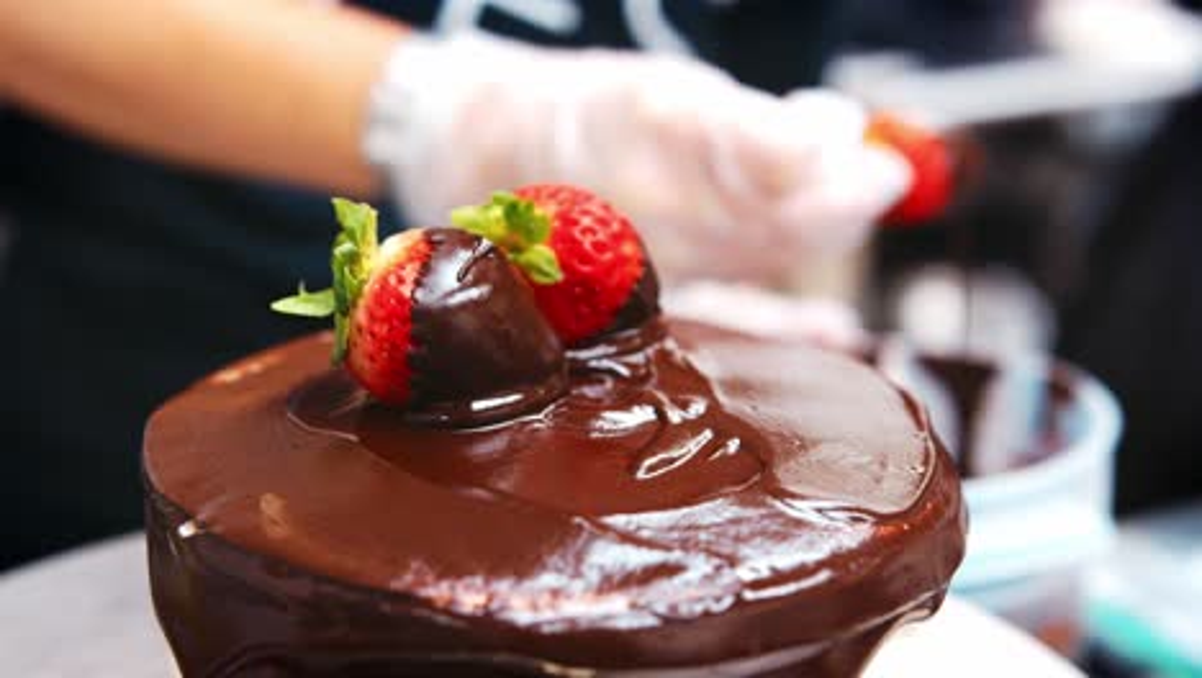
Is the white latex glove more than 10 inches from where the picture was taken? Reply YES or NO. YES
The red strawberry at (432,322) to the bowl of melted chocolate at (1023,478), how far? approximately 9.4 inches
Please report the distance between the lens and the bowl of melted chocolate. approximately 25.9 inches
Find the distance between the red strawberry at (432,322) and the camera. approximately 19.0 inches
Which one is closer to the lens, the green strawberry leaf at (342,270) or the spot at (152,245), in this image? the green strawberry leaf at (342,270)
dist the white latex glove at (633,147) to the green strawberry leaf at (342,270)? approximately 7.5 inches
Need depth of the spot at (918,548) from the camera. approximately 18.7 inches
